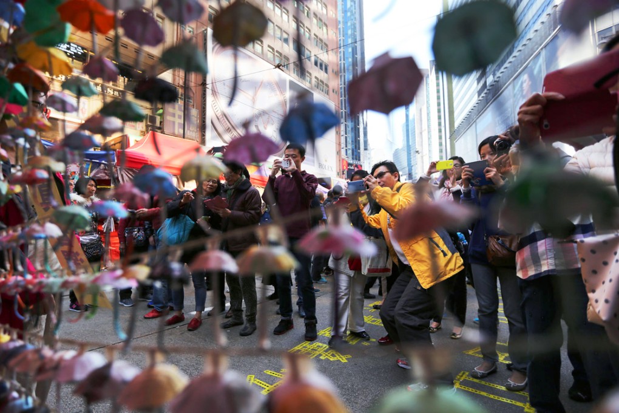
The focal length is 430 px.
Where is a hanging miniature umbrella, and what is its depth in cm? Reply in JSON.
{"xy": [432, 218], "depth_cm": 49.8}
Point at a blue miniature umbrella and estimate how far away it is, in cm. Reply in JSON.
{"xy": [307, 122], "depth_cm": 68.2}
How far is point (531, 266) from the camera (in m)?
2.095
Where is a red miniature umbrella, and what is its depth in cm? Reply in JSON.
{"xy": [385, 85], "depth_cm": 61.2}
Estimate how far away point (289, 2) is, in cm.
72.7
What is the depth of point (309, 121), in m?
0.681
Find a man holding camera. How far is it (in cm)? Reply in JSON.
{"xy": [294, 204], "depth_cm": 319.7}
